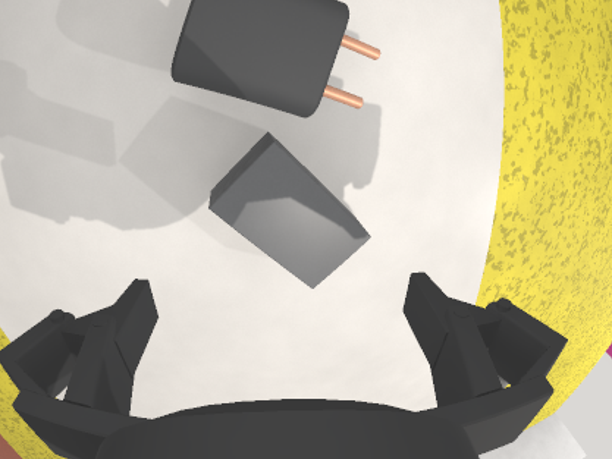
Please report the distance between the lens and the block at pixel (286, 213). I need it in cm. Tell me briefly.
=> Approximately 11.7 centimeters.
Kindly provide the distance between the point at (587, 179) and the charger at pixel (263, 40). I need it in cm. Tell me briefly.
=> 24.7 centimeters
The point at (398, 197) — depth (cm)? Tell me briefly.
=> I'd estimate 14.6 centimeters.
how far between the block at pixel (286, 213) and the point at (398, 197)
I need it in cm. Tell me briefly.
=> Close to 5.8 centimeters.
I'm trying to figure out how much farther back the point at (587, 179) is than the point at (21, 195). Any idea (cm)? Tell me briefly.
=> 7.5 centimeters, approximately.
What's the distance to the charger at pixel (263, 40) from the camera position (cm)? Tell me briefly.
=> It's about 8.1 centimeters away.
